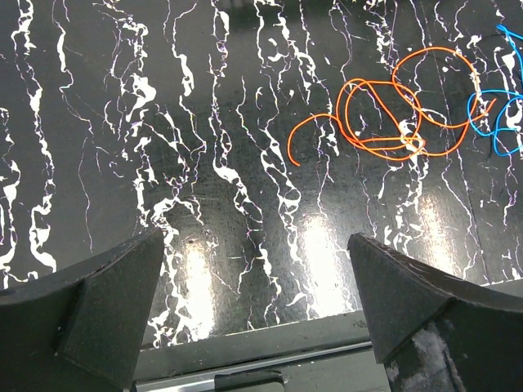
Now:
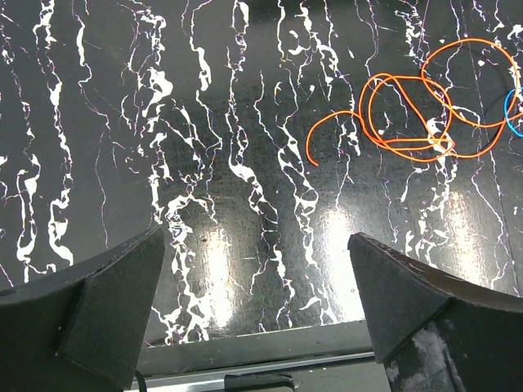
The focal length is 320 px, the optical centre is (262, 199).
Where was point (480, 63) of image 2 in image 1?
[444, 69]
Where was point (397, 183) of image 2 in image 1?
[374, 181]
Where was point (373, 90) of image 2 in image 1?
[349, 94]
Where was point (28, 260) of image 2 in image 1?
[7, 268]
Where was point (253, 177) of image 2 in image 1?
[237, 179]
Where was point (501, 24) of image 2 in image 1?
[460, 35]
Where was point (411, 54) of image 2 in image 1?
[382, 61]
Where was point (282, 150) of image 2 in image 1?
[264, 152]
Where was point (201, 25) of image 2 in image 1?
[183, 33]
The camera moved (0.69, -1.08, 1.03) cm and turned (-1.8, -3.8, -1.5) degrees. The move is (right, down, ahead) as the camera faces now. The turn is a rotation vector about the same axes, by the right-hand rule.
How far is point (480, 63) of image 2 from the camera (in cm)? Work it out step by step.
Same point in image 1: (444, 69)
Lens distortion: small
Corrected for the turn = (444, 69) rotated by (1.8, 3.8, 1.5) degrees = (480, 57)
Disparity in y = 57 − 63 = -6 px, too small to triangulate
Depth by eye ≈ 34.9 cm
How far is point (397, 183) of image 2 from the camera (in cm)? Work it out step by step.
Same point in image 1: (374, 181)
Lens distortion: small
Corrected for the turn = (374, 181) rotated by (1.8, 3.8, 1.5) degrees = (399, 174)
Disparity in y = 174 − 183 = -9 px, too small to triangulate
Depth by eye ≈ 34.2 cm
